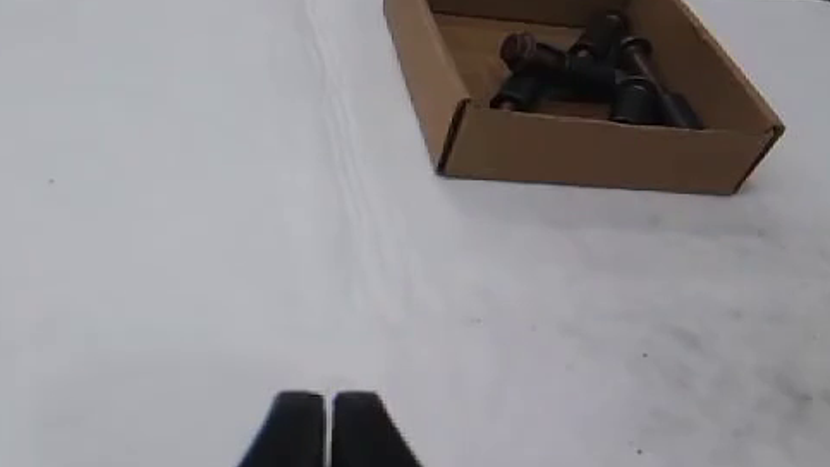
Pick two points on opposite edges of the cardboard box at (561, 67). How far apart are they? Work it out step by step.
True size ≈ 16.7 cm
Edge pixels: (397, 54), (752, 84)
Apparent size = √((752 − 397)² + (84 − 54)²) = 356 px
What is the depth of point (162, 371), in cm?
26.9
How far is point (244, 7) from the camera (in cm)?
44.9
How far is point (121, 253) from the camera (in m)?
0.302
